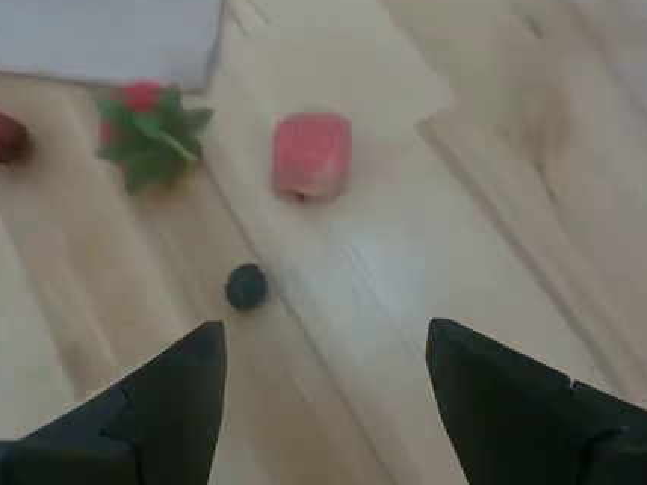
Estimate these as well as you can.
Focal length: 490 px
Query: Given 9 in, is the point at (328,331) nearer the camera than that?
Result: Yes
Query: Work out whether the point at (449,37) or the point at (496,275) is the more distant one.
Result: point at (449,37)
Query: how far is it the point at (496,275) to the point at (554,86)
[inches] Just the number.
Result: 3.2
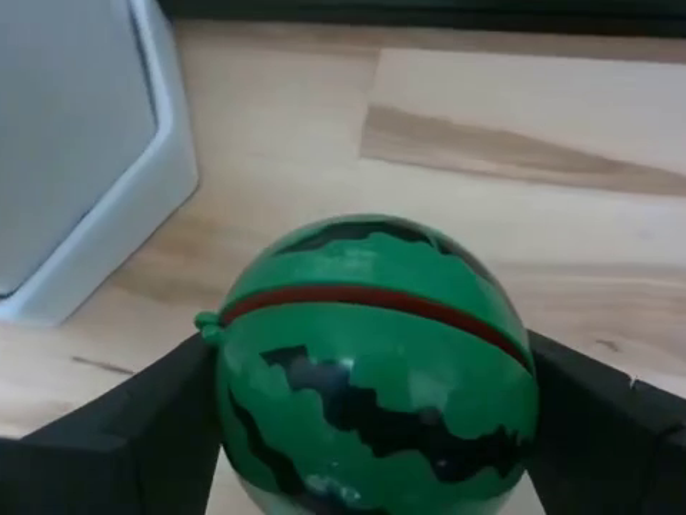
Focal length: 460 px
Query: Given 3 in, is the point at (376,22) nearer the camera than that?
Result: No
Query: Work out whether the point at (307,95) or the point at (37,105) is the more distant one.
Result: point at (307,95)
Query: how far is it the point at (307,95) to the point at (37,105)
[inches] Just the number.
Result: 3.1
